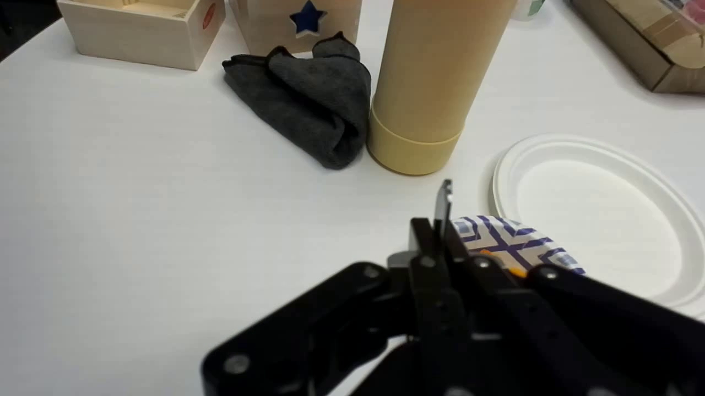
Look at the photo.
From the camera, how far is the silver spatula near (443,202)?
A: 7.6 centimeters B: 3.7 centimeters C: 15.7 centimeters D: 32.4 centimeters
C
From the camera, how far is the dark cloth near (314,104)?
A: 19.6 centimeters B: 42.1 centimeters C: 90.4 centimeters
B
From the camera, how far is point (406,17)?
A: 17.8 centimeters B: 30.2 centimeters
B
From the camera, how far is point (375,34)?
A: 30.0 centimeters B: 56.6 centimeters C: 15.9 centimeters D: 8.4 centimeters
B
